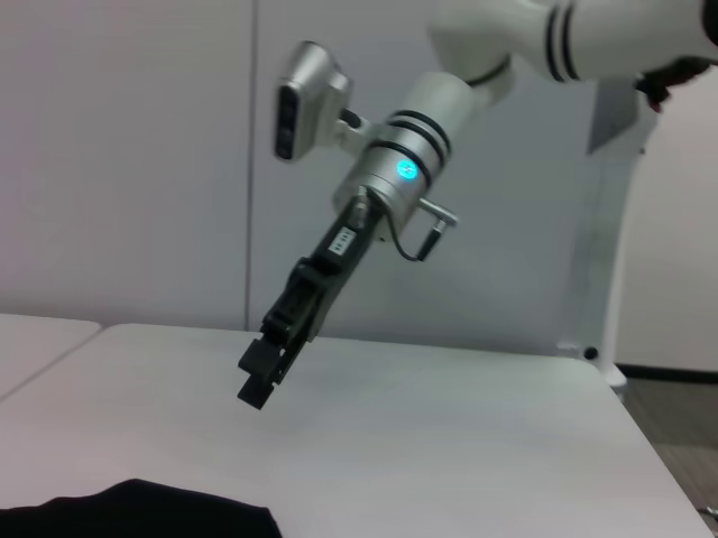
(1) What's the distance from my viewpoint to point 482,339, in millimeters? Leave out the unit.
Solution: 831
(2) Say the depth of point 44,342. (in millimeters) Leave out the unit.
Solution: 757
(3) Straight-line distance, point 73,48 to point 43,352, in millimeters? Leave out the unit.
Solution: 345
(4) distance camera point 64,402
(in millimeters) Leave out the unit.
Solution: 616
